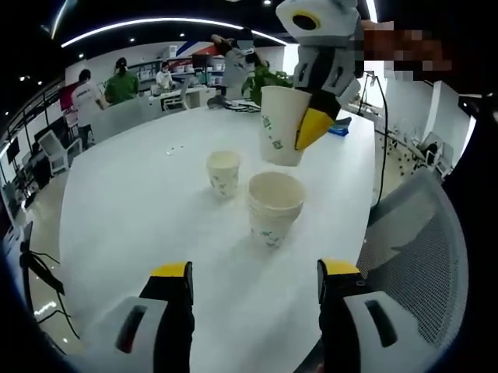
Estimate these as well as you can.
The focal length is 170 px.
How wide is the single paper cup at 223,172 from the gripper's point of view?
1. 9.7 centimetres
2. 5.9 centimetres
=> 2
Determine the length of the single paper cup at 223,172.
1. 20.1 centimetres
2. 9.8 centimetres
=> 2
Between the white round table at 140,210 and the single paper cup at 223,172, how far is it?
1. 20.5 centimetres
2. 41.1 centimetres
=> 1
